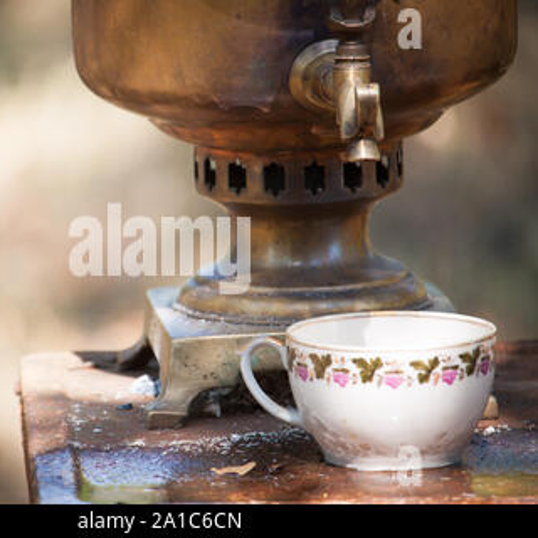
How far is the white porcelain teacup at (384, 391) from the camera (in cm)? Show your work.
Opposite edges: (243, 381), (494, 381)
True span ~ 13.2 cm
Apparent span = 494 - 243 = 251 px
Focal length ~ 5430 px
Depth = focal length * true span / apparent span = 5430 * 13.2 / 251 = 285.6 cm
